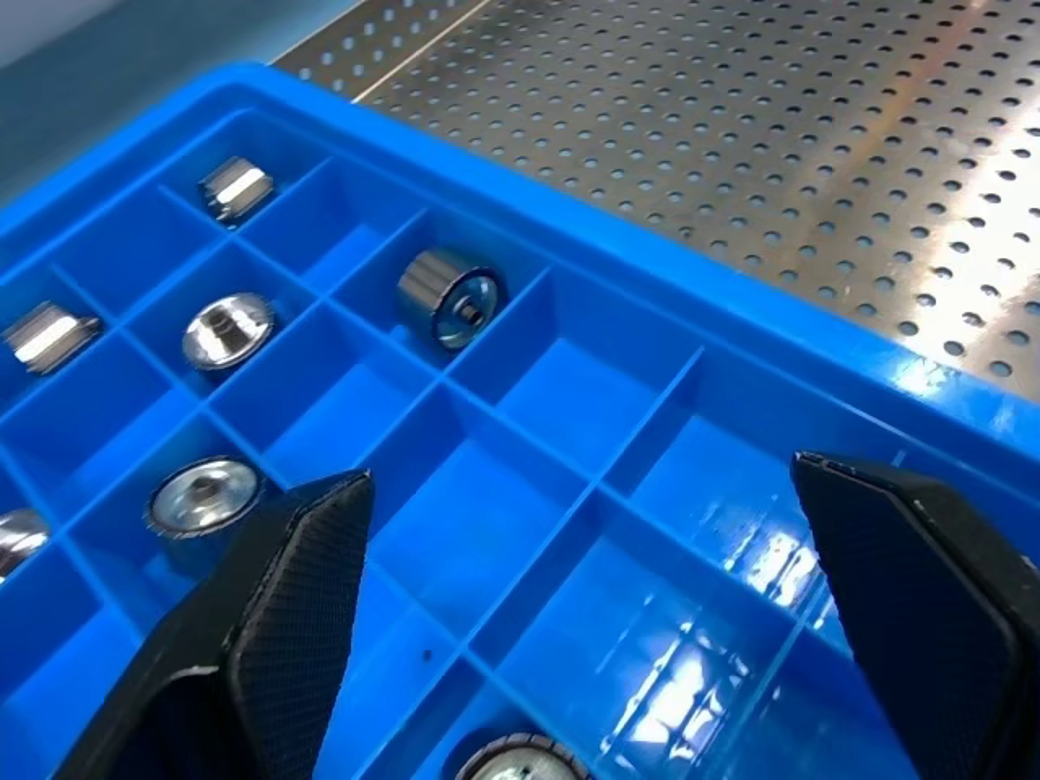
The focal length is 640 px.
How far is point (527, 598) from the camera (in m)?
0.168
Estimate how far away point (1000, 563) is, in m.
0.066
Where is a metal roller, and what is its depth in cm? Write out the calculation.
Pixel: (449, 293)
Opposite edges: (413, 330), (479, 263)
Span in the image = sqrt((479 - 413)^2 + (330 - 263)^2) = 94 px
Actual span ≈ 3.2 cm
Depth = focal length * actual span / span in the image = 640 * 3.2 / 94 = 21.8 cm
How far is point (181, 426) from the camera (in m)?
0.190
